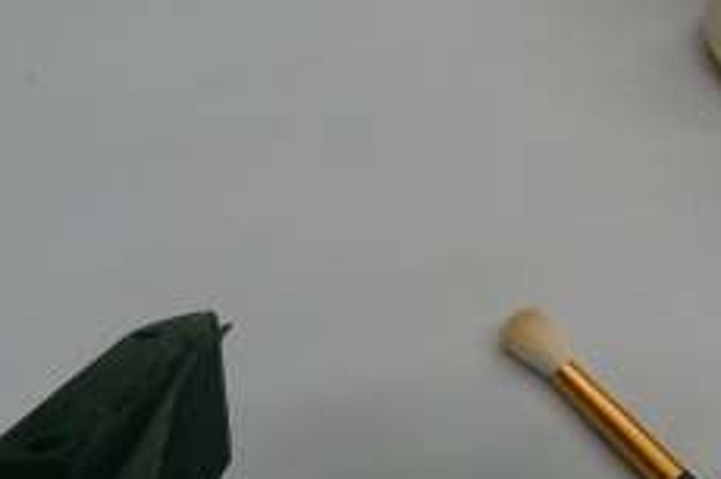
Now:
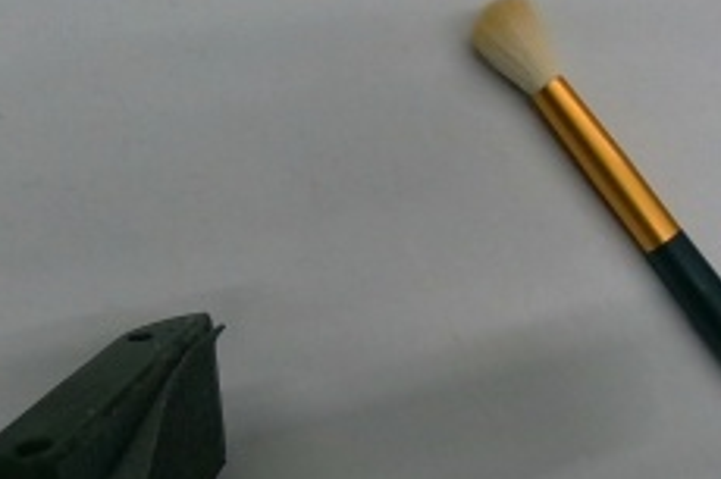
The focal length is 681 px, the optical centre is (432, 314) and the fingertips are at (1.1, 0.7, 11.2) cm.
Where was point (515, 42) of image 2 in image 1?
[532, 338]
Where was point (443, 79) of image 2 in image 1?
[479, 370]
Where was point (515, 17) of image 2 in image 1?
[529, 321]
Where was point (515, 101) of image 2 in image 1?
[539, 383]
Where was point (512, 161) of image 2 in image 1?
[539, 428]
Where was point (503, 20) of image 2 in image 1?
[520, 324]
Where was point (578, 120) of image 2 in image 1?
[589, 393]
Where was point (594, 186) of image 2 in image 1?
[610, 444]
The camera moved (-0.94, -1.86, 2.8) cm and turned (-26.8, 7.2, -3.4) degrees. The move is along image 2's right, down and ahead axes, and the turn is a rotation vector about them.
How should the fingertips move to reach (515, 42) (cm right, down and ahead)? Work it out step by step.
Match in image 1: (532, 338)
Lens distortion: small
Without the rotation = (532, 338) rotated by (26.8, -7.2, 3.4) degrees = (458, 5)
Parallax in x = 458 − 515 = -57 px
Pixels from centre = 458 − 432 = 26 px
Depth = (focal length × move right − pixels from centre × move ahead) / parallax = (681 × (-0.94) − 26 × 2.8) / (-57) = (-640.14 − 72.8) / (-57) = -712.94 / (-57) = 12.5 cm
Right of the camera = (x − centre x) × depth / focal length = (515 − 432) × 12.5 / 681 = 1.5 cm
Down from the camera = (y − centre y) × depth / focal length = (42 − 314) × 12.5 / 681 = -5.0 cm
Offset = (right, down, depth) − fingertips = (1.5, -5.0, 12.5) − (1.1, 0.7, 11.2) = (0.4, -5.7, 1.3) cm
If I closed now, would that point be between the fingertips? no
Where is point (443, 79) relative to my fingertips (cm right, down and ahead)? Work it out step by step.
Match in image 1: (479, 370)
Lens distortion: small
Without the rotation = (479, 370) rotated by (26.8, -7.2, 3.4) degrees = (398, 38)
Parallax in x = 398 − 443 = -45 px
Pixels from centre = 398 − 432 = -34 px
Depth = (focal length × move right − pixels from centre × move ahead) / parallax = (681 × (-0.94) − (-34) × 2.8) / (-45) = (-640.14 − (-95.2)) / (-45) = -544.94 / (-45) = 12.1 cm
Right of the camera = (x − centre x) × depth / focal length = (443 − 432) × 12.1 / 681 = 0.2 cm
Down from the camera = (y − centre y) × depth / focal length = (79 − 314) × 12.1 / 681 = -4.2 cm
Offset = (right, down, depth) − fingertips = (0.2, -4.2, 12.1) − (1.1, 0.7, 11.2) = (-0.9, -4.9, 0.9) cm
If I closed now, would that point be between the fingertips? no
